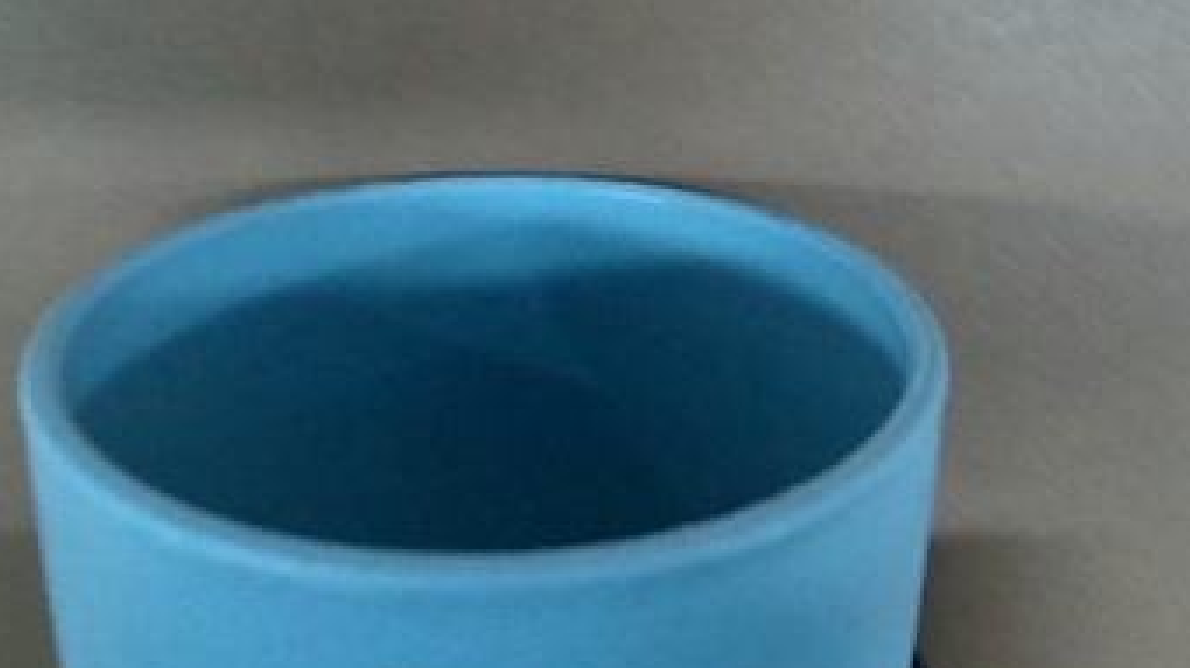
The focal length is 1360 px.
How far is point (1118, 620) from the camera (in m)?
0.169
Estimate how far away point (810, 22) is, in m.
0.154
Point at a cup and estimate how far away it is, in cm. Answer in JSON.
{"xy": [484, 508], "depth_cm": 16.4}
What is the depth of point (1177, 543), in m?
0.166
